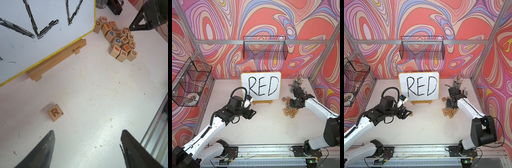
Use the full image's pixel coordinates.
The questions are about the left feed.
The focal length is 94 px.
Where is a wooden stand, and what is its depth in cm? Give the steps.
Position in the image: (58, 61)
Edge pixels: (29, 77), (86, 43)
Apparent span = √((86 − 29)² + (77 − 43)²) = 66 px
Real span ≈ 19.0 cm
Depth = focal length × real span / apparent span = 94 × 19.0 / 66 = 27.1 cm
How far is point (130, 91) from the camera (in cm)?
35.8
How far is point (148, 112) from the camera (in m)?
0.350
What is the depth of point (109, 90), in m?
0.334
